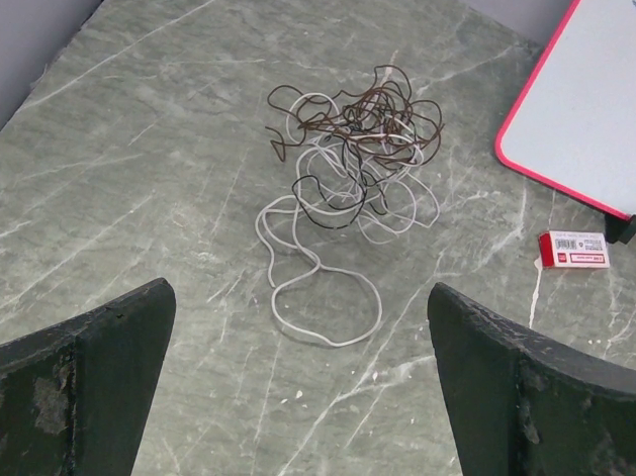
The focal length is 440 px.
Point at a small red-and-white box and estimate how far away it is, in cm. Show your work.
Location: (572, 249)
Edges: (574, 232), (574, 266)
Size in pixels = 266 - 232 = 34 px
Real size ≈ 3.6 cm
Depth = focal length · real size / size in pixels = 440 · 3.6 / 34 = 46.6 cm
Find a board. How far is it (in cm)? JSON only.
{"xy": [623, 129], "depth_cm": 43.3}
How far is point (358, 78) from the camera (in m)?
0.459
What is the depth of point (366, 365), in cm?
37.2
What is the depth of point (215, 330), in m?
0.350
